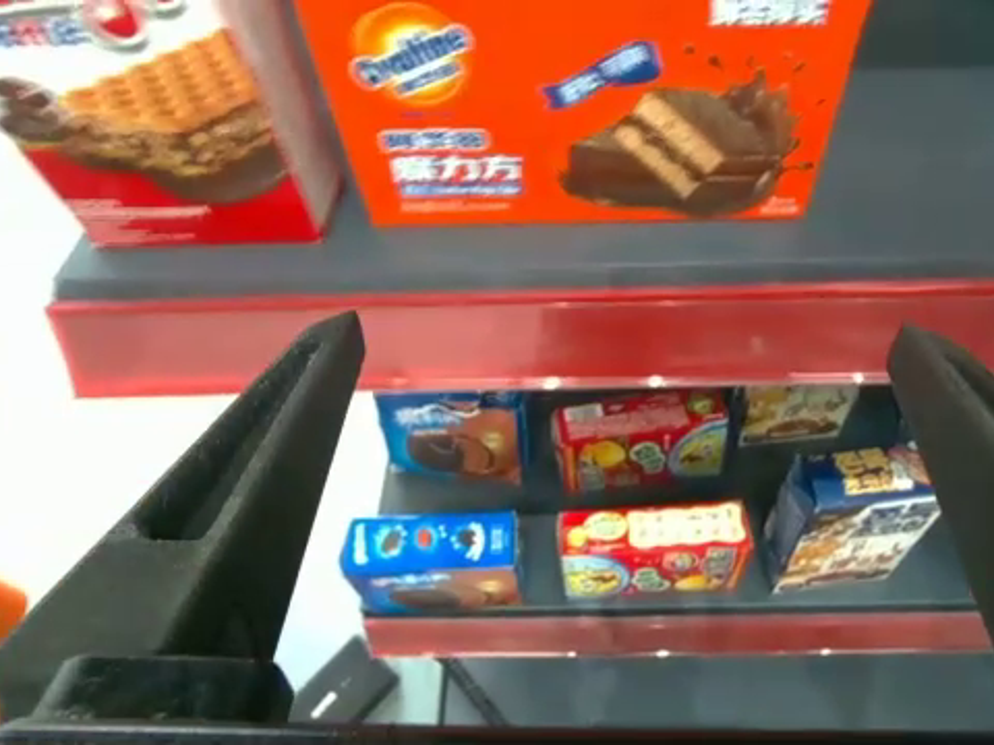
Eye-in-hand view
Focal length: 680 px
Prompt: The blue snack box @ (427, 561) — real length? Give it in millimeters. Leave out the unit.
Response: 132

